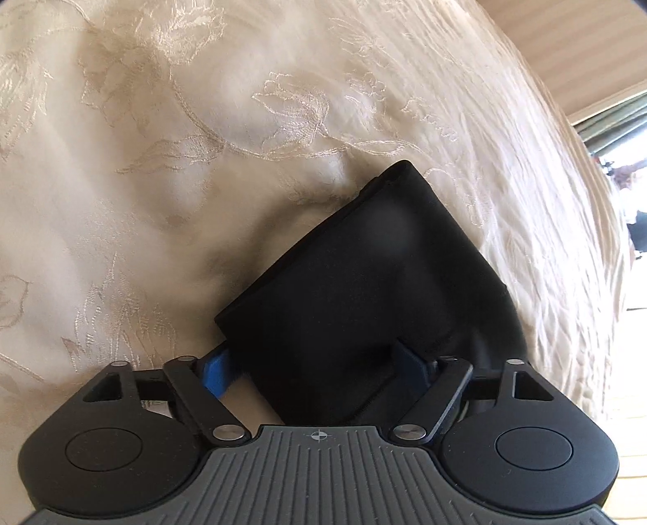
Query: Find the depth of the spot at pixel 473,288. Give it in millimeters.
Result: 164 mm
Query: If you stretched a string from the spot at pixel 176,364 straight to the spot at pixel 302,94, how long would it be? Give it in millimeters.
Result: 155 mm
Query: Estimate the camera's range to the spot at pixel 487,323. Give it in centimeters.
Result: 16.6 cm
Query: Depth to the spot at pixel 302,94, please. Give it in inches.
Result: 6.3 in
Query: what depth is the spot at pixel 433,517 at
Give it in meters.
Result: 0.036 m
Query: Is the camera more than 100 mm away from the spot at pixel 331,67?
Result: Yes
